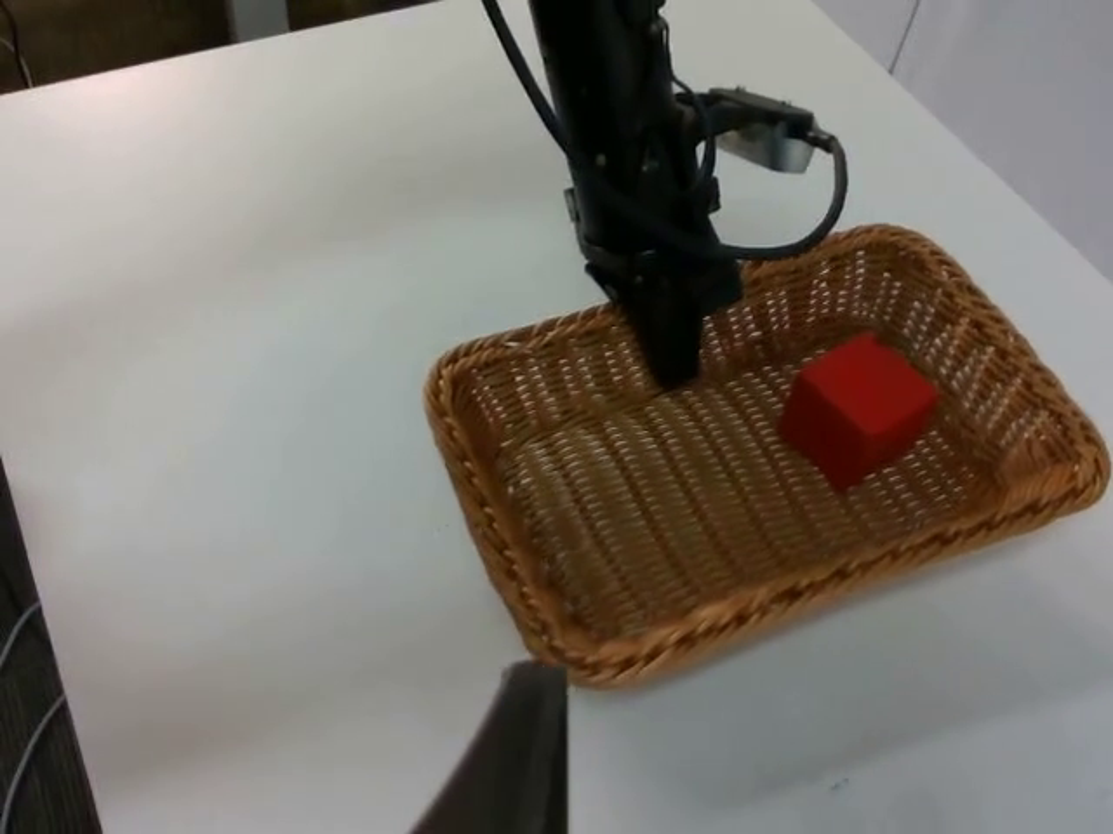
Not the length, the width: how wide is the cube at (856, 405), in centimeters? 7.4 cm
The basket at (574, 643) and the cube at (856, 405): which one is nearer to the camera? the basket
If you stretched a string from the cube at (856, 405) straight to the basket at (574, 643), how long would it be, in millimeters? 206 mm
